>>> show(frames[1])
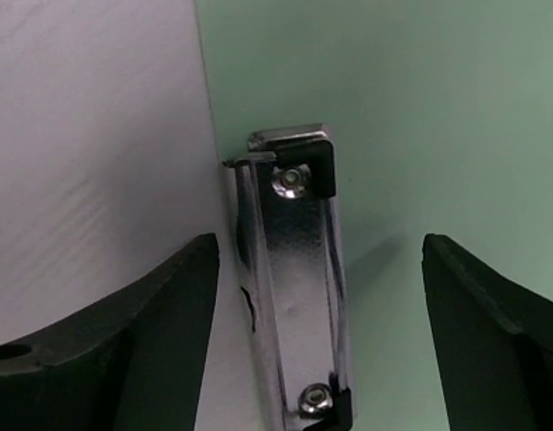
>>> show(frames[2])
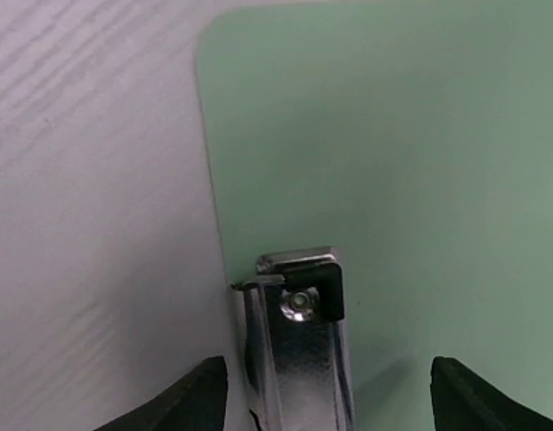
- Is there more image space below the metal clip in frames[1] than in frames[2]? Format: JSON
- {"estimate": "yes"}
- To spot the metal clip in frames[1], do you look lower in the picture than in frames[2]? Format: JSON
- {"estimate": "no"}
